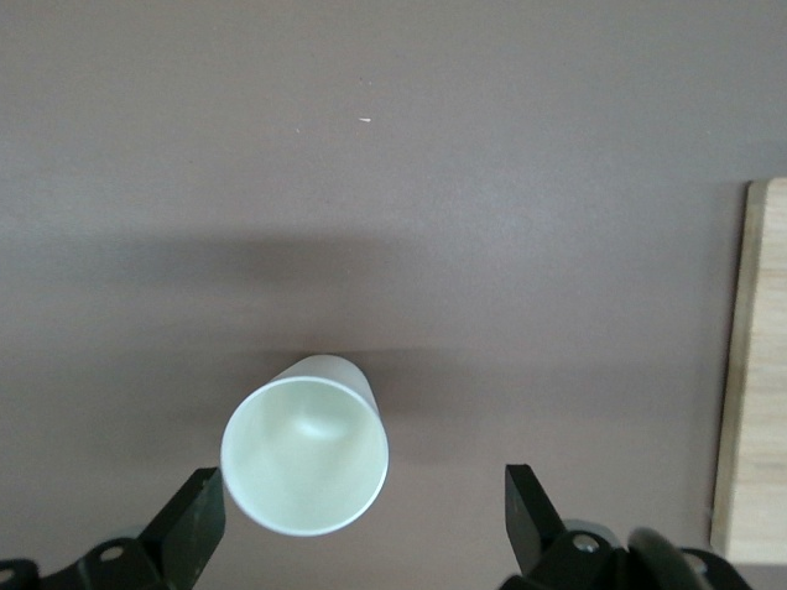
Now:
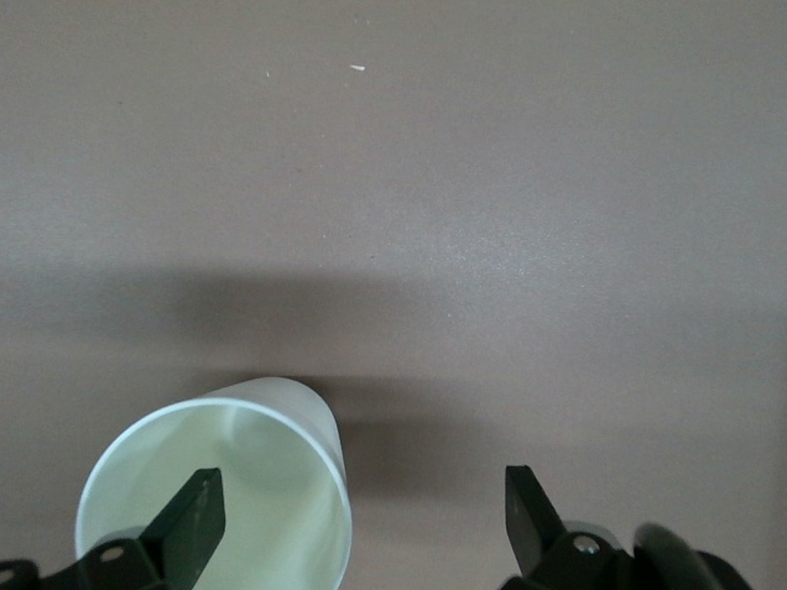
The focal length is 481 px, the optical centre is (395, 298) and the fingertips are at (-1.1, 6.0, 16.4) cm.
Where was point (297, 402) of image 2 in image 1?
[341, 371]
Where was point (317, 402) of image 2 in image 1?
[356, 371]
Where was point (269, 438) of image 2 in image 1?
[323, 398]
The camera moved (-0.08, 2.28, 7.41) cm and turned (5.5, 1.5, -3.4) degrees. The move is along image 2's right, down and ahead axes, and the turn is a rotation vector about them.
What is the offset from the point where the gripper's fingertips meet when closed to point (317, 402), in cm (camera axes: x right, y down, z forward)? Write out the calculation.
Same point in image 1: (356, 371)
Lens distortion: small
Corrected for the turn = (356, 371) rotated by (-5.5, -1.5, 3.4) degrees = (337, 416)
Parallax in x = 337 - 317 = 20 px
Pixels from centre = 337 - 395 = -58 px
Depth = (focal length * move right - pixels from centre * move ahead) / parallax = (481 * (-0.08) - (-58) * 7.41) / 20 = (-38.48 - (-429.78)) / 20 = 391.3 / 20 = 19.6 cm
Right of the camera = (x - centre x) * depth / focal length = (317 - 395) * 19.6 / 481 = -3.2 cm
Down from the camera = (y - centre y) * depth / focal length = (402 - 298) * 19.6 / 481 = 4.2 cm
Offset = (right, down, depth) - fingertips = (-3.2, 4.2, 19.6) - (-1.1, 6.0, 16.4) = (-2.1, -1.8, 3.2) cm
Between the fingers? no
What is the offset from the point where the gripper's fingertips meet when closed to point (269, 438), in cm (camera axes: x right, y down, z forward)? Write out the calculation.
Same point in image 1: (323, 398)
Lens distortion: small
Corrected for the turn = (323, 398) rotated by (-5.5, -1.5, 3.4) degrees = (301, 443)
Parallax in x = 301 - 269 = 32 px
Pixels from centre = 301 - 395 = -94 px
Depth = (focal length * move right - pixels from centre * move ahead) / parallax = (481 * (-0.08) - (-94) * 7.41) / 32 = (-38.48 - (-696.54)) / 32 = 658.06 / 32 = 20.6 cm
Right of the camera = (x - centre x) * depth / focal length = (269 - 395) * 20.6 / 481 = -5.4 cm
Down from the camera = (y - centre y) * depth / focal length = (438 - 298) * 20.6 / 481 = 6.0 cm
Offset = (right, down, depth) - fingertips = (-5.4, 6.0, 20.6) - (-1.1, 6.0, 16.4) = (-4.3, 0.0, 4.2) cm
Between the fingers? no
